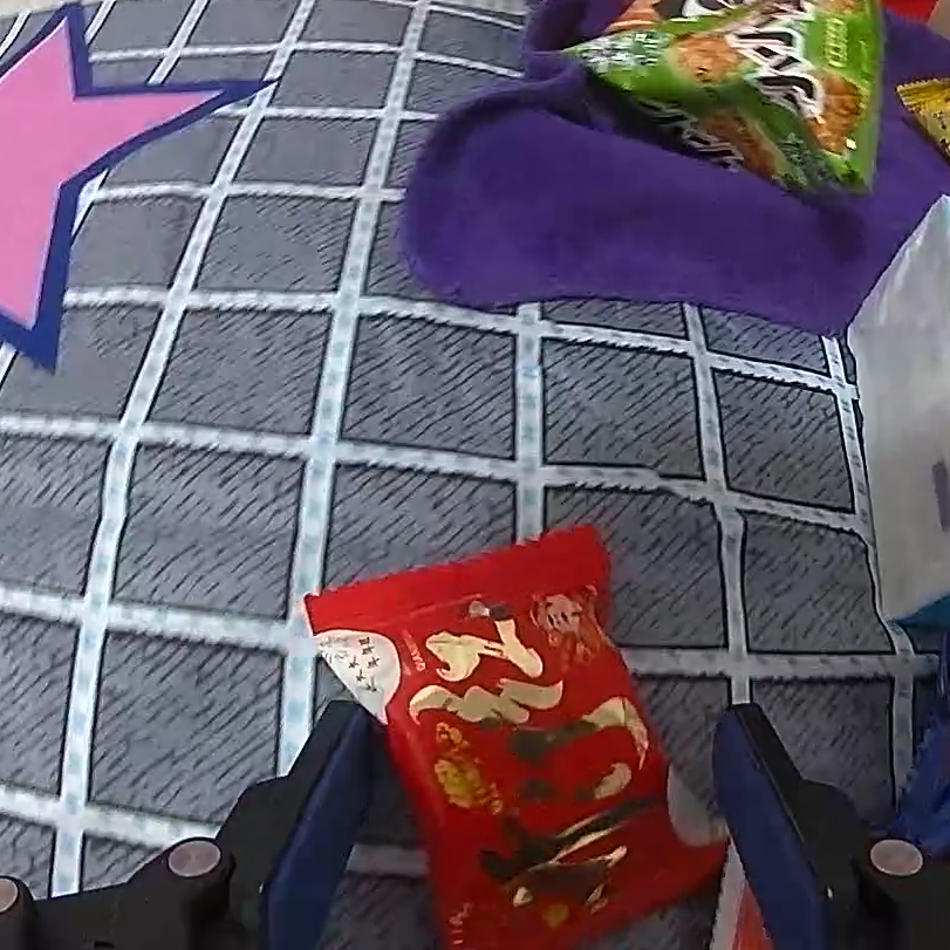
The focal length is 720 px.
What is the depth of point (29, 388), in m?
0.131
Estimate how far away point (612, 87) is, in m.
0.143
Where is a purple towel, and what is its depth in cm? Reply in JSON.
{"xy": [590, 200], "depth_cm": 15.1}
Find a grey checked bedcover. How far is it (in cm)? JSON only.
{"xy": [29, 565], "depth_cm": 11.7}
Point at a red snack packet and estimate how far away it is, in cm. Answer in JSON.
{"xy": [527, 752], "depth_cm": 10.9}
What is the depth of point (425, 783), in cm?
10.5
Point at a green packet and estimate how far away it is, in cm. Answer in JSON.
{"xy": [756, 61], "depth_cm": 12.2}
